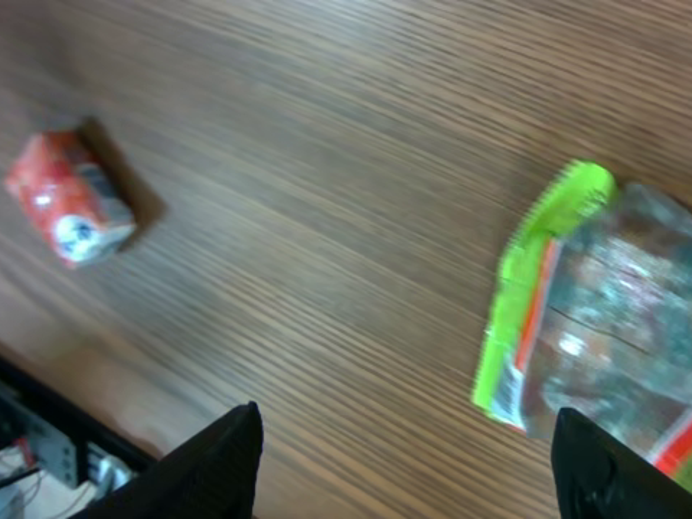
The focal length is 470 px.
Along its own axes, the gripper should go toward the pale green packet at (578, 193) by 6 cm to the right and 2 cm up.
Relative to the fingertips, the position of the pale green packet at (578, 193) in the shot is higher.
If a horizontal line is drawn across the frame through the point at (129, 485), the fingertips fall above it.
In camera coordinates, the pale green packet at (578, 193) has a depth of 18 cm.
